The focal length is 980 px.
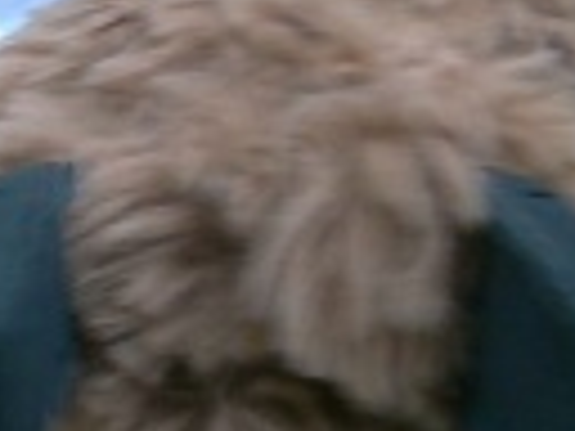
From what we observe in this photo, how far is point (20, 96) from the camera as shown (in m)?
0.110

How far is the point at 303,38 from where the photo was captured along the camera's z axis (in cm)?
10.3

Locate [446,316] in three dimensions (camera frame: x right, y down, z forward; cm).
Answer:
(1.4, 0.9, 9.3)

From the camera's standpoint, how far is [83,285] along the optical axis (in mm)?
97

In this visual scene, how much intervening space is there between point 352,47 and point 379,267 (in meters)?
0.024

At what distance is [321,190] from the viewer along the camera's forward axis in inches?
3.74

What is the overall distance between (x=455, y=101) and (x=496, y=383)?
0.093ft

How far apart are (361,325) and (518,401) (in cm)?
1.6

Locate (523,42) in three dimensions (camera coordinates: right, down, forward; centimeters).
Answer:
(2.5, -1.9, 11.0)

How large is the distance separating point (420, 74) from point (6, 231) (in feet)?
0.147

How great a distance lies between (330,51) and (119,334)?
0.119ft

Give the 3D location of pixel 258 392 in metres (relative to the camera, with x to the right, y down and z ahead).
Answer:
(-0.003, 0.018, 0.099)

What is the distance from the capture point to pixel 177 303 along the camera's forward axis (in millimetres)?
96

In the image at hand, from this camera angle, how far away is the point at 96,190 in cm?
9.8

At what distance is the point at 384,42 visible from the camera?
0.338ft

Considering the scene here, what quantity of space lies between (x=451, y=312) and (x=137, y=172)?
33 millimetres

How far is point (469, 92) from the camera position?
101 millimetres

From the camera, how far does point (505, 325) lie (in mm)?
86
